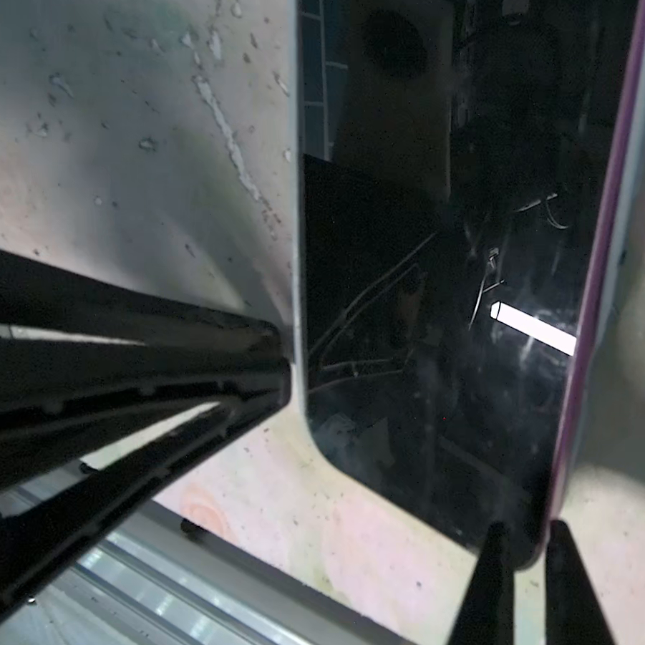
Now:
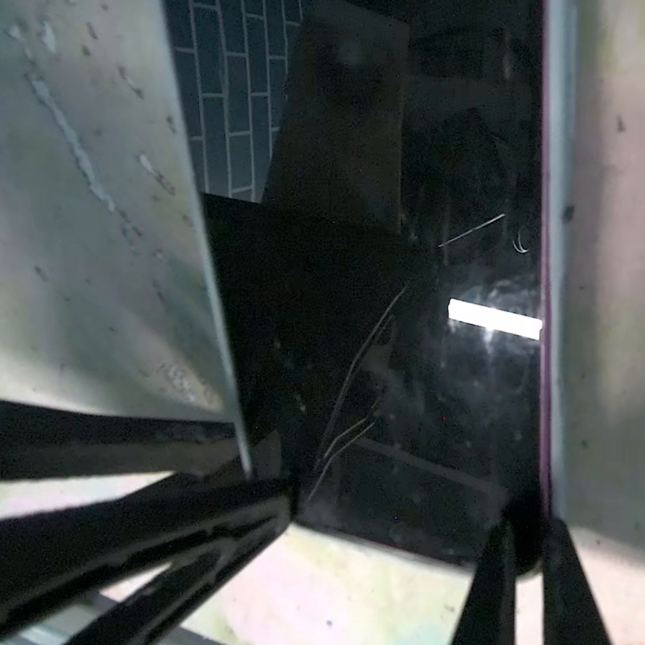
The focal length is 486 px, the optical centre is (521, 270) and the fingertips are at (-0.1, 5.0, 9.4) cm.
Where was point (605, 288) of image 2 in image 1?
out of view
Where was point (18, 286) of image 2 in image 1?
[170, 260]
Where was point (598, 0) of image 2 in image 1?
out of view
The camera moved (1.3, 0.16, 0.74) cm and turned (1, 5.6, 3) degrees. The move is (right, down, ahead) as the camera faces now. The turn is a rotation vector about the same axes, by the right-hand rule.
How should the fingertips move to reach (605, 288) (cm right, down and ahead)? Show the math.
In image 1: out of view, so can't triangulate
Depth: about 8.9 cm
Right of the camera = (x - centre x) * depth / focal length = (605 - 521) * 8.9 / 486 = 1.5 cm
Down from the camera = (y - centre y) * depth / focal length = (288 - 270) * 8.9 / 486 = 0.3 cm
From the fingertips = (right, down, depth) - fingertips = (1.5, 0.3, 8.9) - (-0.1, 5.0, 9.4) = (1.6, -4.7, -0.5) cm
Is that point where the fingertips would close? no
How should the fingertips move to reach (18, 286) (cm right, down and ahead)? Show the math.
In image 1: (170, 260)
Lens distortion: small
Without the rotation = (170, 260) rotated by (-1, -5.6, -3) degrees = (92, 289)
Parallax in x = 92 - 18 = 74 px
Pixels from centre = 92 - 521 = -429 px
Depth = (focal length * move right - pixels from centre * move ahead) / parallax = (486 * 1.3 - (-429) * 0.74) / 74 = (631.8 - (-317.46)) / 74 = 949.26 / 74 = 12.8 cm
Right of the camera = (x - centre x) * depth / focal length = (18 - 521) * 12.8 / 486 = -13.2 cm
Down from the camera = (y - centre y) * depth / focal length = (286 - 270) * 12.8 / 486 = 0.4 cm
From the fingertips = (right, down, depth) - fingertips = (-13.2, 0.4, 12.8) - (-0.1, 5.0, 9.4) = (-13.1, -4.6, 3.4) cm
Is that point where the fingertips would close? no
